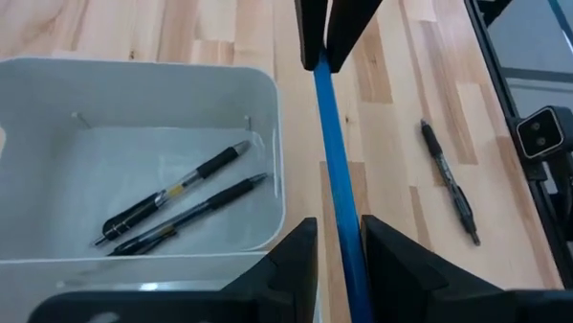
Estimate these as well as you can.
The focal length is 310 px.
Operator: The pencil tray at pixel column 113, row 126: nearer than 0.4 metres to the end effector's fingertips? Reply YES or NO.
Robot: YES
